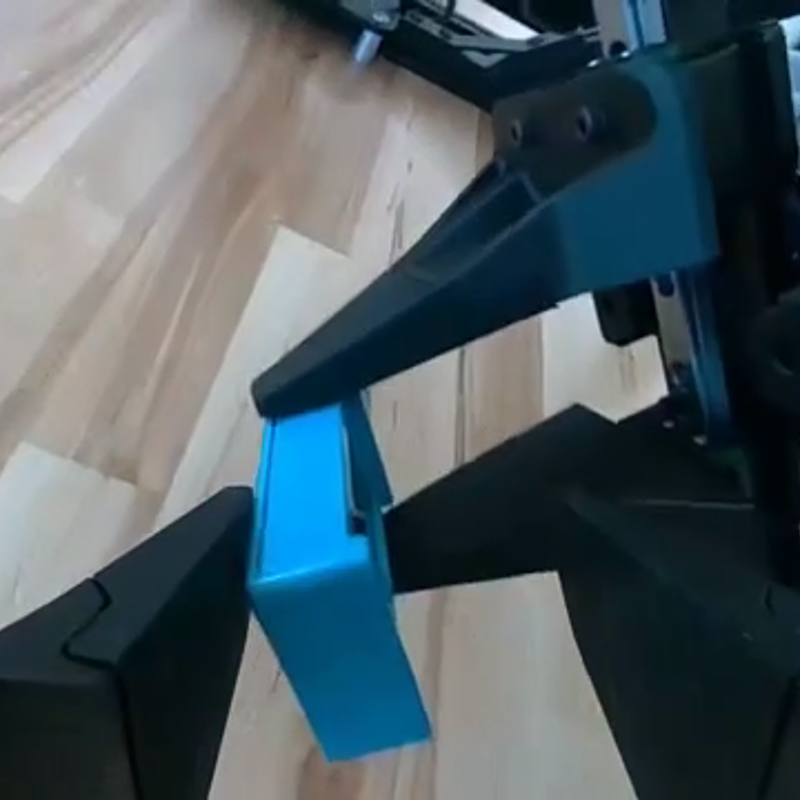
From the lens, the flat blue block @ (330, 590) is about 9.0 cm away.
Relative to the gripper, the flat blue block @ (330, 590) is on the left.
